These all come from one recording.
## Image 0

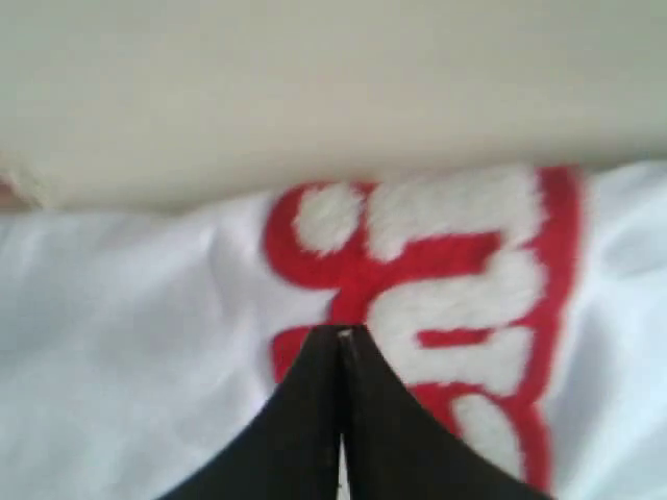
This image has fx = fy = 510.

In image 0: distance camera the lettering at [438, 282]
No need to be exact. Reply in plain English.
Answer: Relative to the camera, the lettering at [438, 282] sits at a depth of 17 centimetres.
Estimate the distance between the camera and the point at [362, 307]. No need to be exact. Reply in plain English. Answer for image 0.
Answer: The distance between the lens and the point at [362, 307] is 17 centimetres.
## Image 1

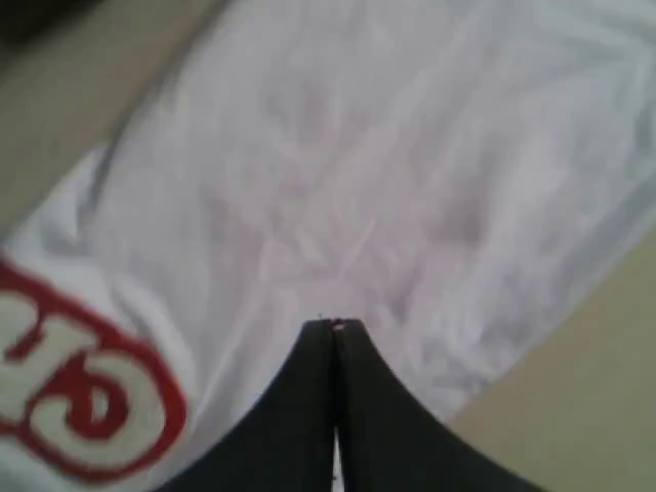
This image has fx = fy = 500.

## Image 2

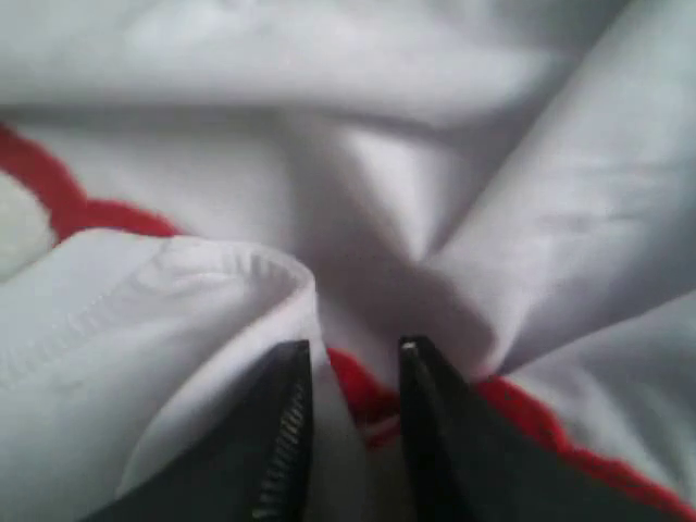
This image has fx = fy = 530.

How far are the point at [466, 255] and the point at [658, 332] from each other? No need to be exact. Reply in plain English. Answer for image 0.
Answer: The Euclidean distance from the point at [466, 255] to the point at [658, 332] measures 7 centimetres.
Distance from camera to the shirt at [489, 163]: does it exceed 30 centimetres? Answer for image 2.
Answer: No
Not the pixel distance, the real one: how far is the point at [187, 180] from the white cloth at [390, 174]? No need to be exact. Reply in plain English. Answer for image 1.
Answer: Taking depth into account, the point at [187, 180] and the white cloth at [390, 174] are 10 centimetres apart.
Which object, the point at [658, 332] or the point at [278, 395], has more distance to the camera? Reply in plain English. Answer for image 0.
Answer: Between the point at [658, 332] and the point at [278, 395], the more distant from the lens is the point at [658, 332].
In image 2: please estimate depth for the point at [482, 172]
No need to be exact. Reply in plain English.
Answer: The point at [482, 172] appears at a camera distance of 14 centimetres.
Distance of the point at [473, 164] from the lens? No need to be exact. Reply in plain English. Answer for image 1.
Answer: Measured from the camera, the point at [473, 164] is 25 centimetres away.
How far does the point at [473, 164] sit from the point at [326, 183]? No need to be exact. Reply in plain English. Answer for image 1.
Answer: The straight-line distance between the point at [326, 183] and the point at [473, 164] is 7 centimetres.
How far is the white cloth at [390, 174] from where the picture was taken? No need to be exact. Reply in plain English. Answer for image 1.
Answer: The camera sees the white cloth at [390, 174] at a depth of 25 centimetres.
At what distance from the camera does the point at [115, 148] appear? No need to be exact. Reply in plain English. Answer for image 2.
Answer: Seen from the camera, the point at [115, 148] lies at a depth of 14 centimetres.
